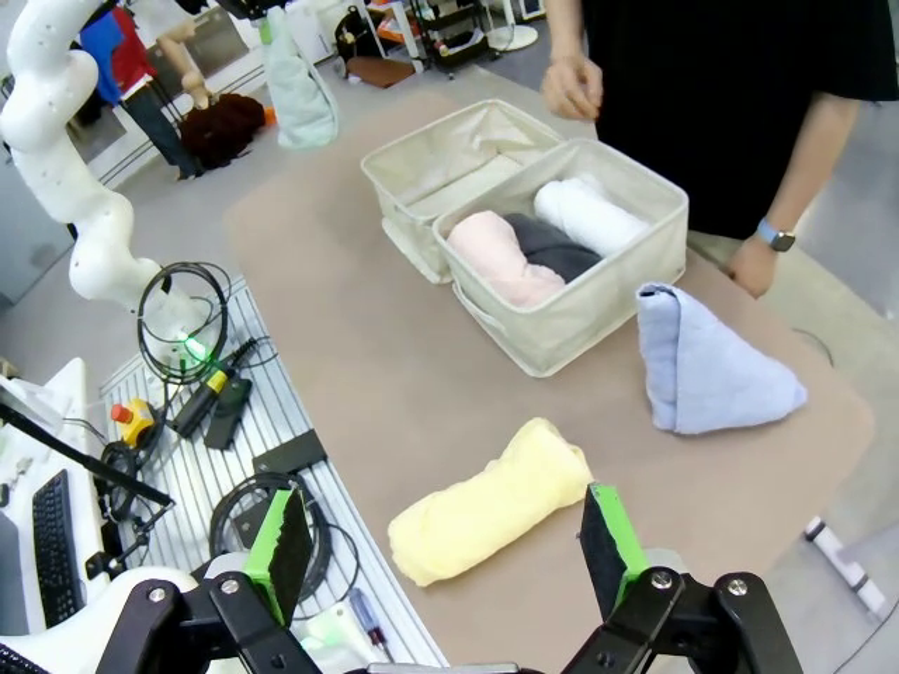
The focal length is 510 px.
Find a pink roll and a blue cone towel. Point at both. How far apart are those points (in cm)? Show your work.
Pink roll: at (492, 253), depth ≈ 63.7 cm
Blue cone towel: at (710, 371), depth ≈ 48.2 cm
Offset across the image ≈ 26.0 cm
Depth offset = 63.7 - 48.2 = 15.5 cm
Straight-line distance = sqrt(offset across the image^2 + depth offset^2) = sqrt(26.0^2 + 15.5^2) = 30.3 cm
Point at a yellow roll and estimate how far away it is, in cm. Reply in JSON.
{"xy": [492, 494], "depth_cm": 50.7}
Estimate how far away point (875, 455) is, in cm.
119.3
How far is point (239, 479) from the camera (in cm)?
85.4
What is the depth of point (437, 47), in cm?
287.1
